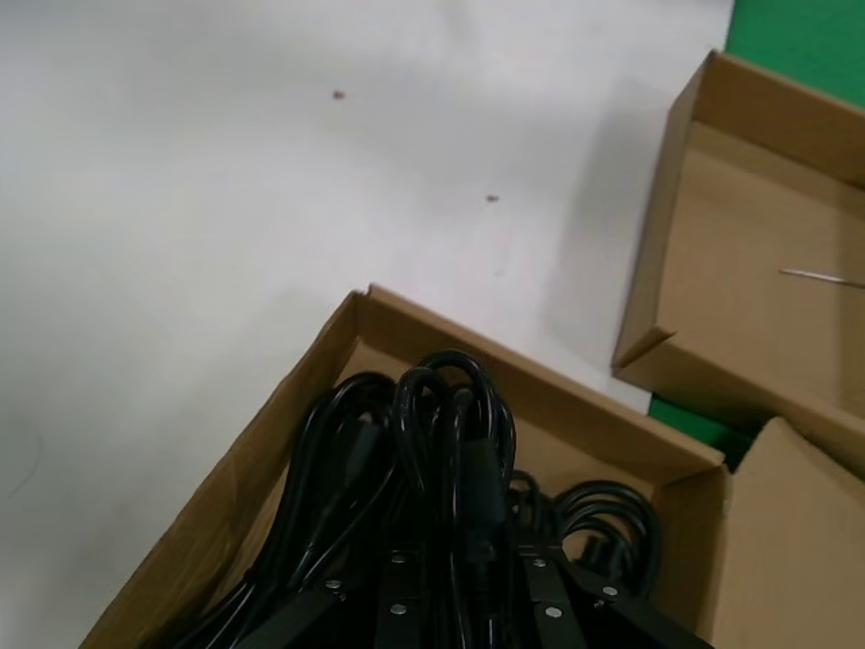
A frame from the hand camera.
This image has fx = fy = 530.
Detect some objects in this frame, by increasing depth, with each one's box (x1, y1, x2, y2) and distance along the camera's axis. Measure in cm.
1. brown cardboard box: [82, 288, 865, 649], 23.2 cm
2. brown cardboard box: [614, 54, 865, 475], 39.2 cm

